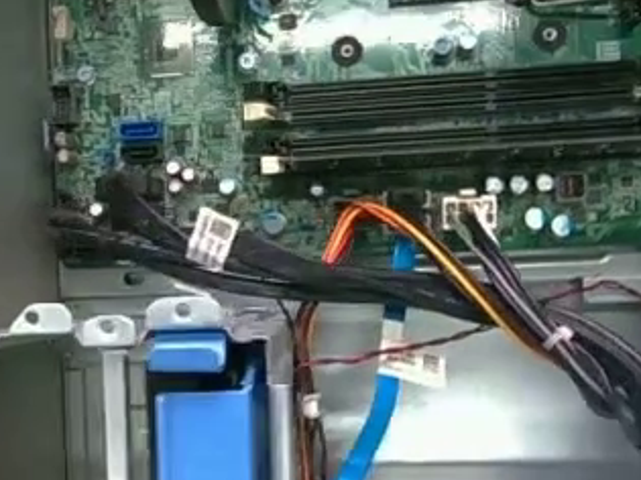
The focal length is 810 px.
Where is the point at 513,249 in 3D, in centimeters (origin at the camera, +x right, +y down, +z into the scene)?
(7.2, 0.4, 32.0)

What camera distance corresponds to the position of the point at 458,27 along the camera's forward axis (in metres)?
0.325

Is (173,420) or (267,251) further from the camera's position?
(267,251)

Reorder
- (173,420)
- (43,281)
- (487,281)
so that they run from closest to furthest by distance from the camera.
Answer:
1. (173,420)
2. (487,281)
3. (43,281)

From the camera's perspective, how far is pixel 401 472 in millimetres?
337

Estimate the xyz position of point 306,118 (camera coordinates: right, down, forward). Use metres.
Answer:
(-0.006, -0.046, 0.317)

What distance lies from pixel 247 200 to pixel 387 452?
11.9 centimetres

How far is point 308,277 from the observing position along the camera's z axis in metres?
0.255

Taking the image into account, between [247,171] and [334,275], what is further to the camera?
[247,171]

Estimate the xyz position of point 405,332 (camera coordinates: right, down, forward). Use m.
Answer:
(0.028, 0.032, 0.279)

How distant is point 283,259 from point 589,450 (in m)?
0.165

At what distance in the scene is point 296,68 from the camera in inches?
12.81

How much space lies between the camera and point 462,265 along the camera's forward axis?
26.9 cm

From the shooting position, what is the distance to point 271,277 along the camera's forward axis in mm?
258

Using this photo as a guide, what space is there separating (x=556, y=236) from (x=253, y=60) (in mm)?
133

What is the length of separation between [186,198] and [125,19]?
78 millimetres

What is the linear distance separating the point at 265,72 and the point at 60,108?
0.275 feet

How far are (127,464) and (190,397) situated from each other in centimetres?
2.3

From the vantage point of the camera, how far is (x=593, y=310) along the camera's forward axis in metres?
0.329

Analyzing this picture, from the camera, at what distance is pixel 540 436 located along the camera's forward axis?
337 mm

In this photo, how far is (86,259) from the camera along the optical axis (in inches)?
12.58

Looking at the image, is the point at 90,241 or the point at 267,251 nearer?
the point at 267,251

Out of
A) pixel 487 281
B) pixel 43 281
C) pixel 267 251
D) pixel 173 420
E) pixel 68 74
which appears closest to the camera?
pixel 173 420
